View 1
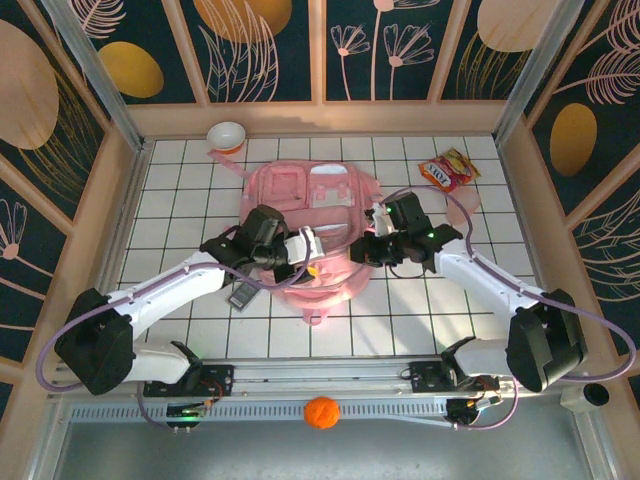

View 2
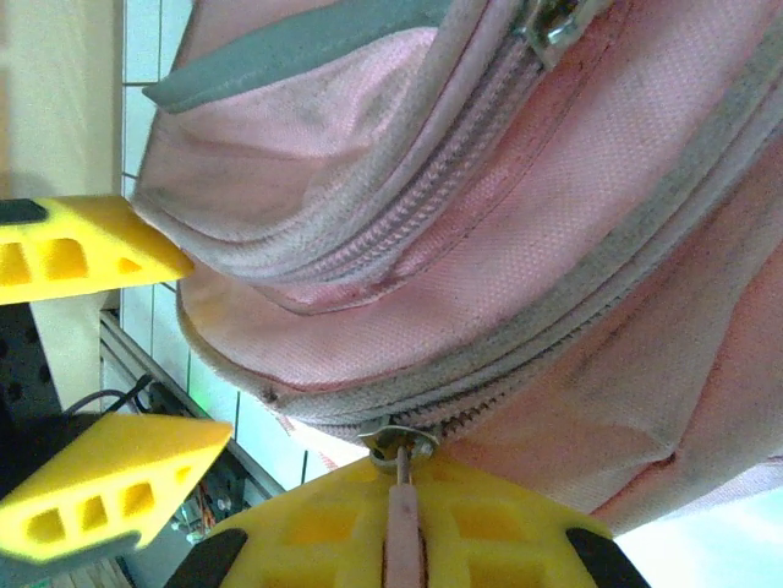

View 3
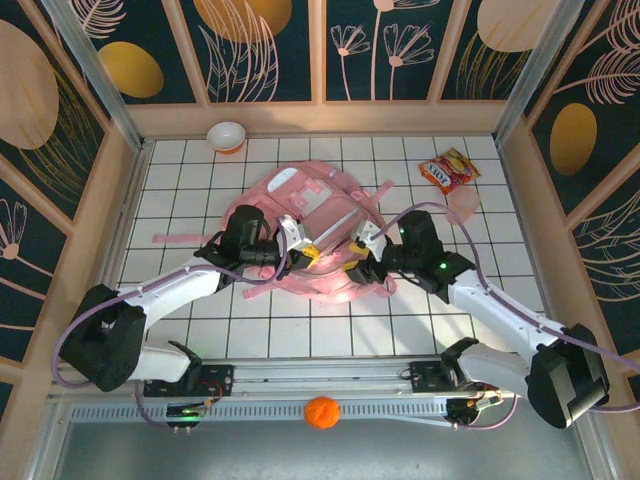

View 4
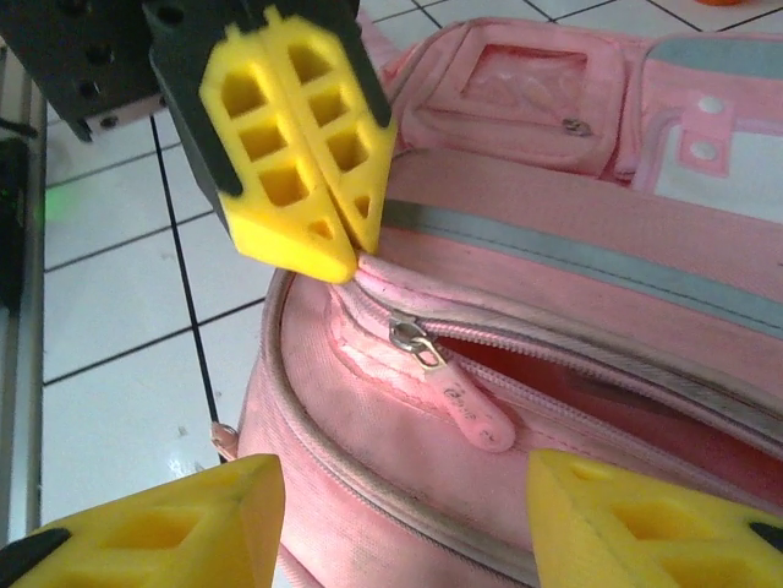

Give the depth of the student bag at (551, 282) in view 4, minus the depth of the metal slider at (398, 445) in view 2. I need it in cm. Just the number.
5.7
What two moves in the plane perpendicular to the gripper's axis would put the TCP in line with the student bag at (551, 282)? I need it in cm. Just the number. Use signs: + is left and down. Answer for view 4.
[-4.6, -1.2]
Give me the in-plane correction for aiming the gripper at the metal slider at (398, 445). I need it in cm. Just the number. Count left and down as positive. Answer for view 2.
[0.1, -1.0]
